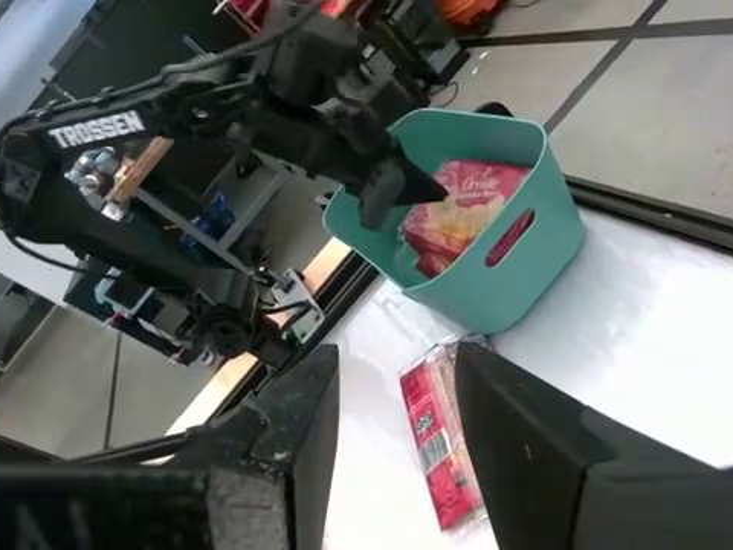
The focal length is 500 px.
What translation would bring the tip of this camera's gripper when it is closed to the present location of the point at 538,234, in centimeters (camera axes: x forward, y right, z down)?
(31.1, 13.7, -5.3)

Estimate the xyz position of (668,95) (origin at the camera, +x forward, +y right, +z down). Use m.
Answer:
(1.651, 0.985, -0.588)

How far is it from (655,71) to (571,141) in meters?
0.35

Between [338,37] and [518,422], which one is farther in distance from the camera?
[338,37]

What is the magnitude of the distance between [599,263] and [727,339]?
0.406 ft

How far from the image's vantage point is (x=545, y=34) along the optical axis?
2.38 m

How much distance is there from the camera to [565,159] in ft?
5.92

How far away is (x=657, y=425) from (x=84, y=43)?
4.56m

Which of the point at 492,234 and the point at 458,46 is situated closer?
the point at 492,234

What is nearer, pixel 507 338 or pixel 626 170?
pixel 507 338

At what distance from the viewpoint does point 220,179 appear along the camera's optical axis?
127.75 inches

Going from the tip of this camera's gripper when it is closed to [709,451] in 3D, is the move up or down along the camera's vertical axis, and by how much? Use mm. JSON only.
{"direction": "down", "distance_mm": 91}

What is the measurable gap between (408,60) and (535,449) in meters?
2.92

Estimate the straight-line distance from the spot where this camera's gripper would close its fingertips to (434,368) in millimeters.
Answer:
396

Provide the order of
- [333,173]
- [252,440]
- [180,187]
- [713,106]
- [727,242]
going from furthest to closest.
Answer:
1. [180,187]
2. [713,106]
3. [333,173]
4. [727,242]
5. [252,440]

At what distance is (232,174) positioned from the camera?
3.24 m

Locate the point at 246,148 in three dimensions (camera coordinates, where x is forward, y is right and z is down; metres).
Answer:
(0.439, -0.108, -0.113)

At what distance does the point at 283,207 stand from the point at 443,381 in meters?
3.05

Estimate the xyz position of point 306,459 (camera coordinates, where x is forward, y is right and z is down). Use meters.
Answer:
(0.066, -0.008, 0.025)

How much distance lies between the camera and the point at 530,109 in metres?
2.12

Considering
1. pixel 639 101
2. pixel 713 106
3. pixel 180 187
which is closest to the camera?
pixel 713 106

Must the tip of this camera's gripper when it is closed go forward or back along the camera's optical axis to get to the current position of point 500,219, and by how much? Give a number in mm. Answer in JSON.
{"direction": "forward", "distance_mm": 281}

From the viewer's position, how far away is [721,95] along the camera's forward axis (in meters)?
1.51

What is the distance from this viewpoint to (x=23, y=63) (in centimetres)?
395.0

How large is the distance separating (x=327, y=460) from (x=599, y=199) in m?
0.46

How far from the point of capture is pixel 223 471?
0.04 metres

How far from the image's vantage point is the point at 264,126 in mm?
427
